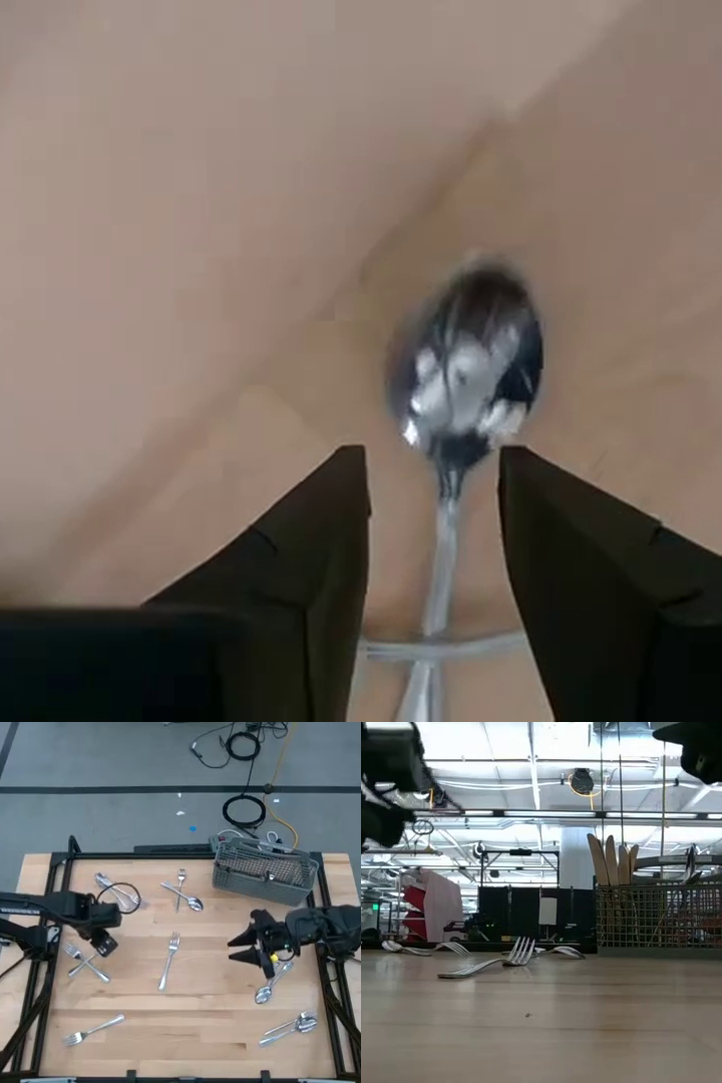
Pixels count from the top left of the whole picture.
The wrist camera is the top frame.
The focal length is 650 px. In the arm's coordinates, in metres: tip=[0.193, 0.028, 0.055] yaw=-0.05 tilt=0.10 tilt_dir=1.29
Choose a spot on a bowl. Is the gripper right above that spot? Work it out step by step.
Bowl: at (472, 376)
Spot straight below the gripper: (413, 406)
Gap right in the picture ~ 0.013 m
Gap up in the picture ~ 0.008 m
Picture right, in the arm's axes = (cos(yaw), sin(yaw)) = (cos(-0.05), sin(-0.05)) = (0.999, -0.050)
Picture up, in the arm's axes = (-sin(yaw), cos(yaw)) = (0.050, 0.999)
Move = gap right * picture right + gap up * picture up = 0.013 * (0.999, -0.050) + 0.008 * (0.050, 0.999) = (0.013, 0.007) m
Goal = tip + move = (0.193, 0.028) + (0.013, 0.007) = (0.206, 0.035) m
Distance to move = sqrt(0.013**2 + 0.007**2) = 0.015 m
Lined up (within 0.02 m)? 0.015 < 0.02, so yes
